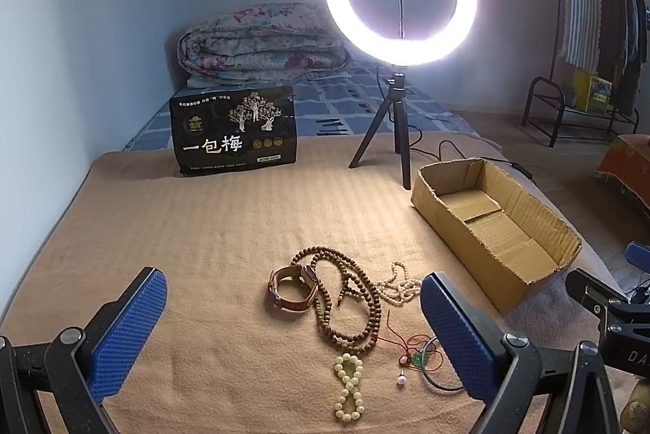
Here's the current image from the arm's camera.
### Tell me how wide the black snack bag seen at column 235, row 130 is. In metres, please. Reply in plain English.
The span of the black snack bag seen at column 235, row 130 from edge to edge is 0.156 m.

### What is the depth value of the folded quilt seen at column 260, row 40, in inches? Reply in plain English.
The folded quilt seen at column 260, row 40 has a depth from the camera of 44.3 in.

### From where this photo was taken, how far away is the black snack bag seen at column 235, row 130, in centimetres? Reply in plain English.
Measured from the camera, the black snack bag seen at column 235, row 130 is 56.2 cm away.

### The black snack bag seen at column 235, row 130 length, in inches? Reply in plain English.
Measured end to end, the black snack bag seen at column 235, row 130 is approximately 9.4 in.

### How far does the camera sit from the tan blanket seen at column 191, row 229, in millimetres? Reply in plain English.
From where the picture was taken, the tan blanket seen at column 191, row 229 is about 448 mm away.

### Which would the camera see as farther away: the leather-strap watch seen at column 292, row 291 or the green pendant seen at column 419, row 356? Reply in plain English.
Between the leather-strap watch seen at column 292, row 291 and the green pendant seen at column 419, row 356, the object deeper in the scene is the leather-strap watch.

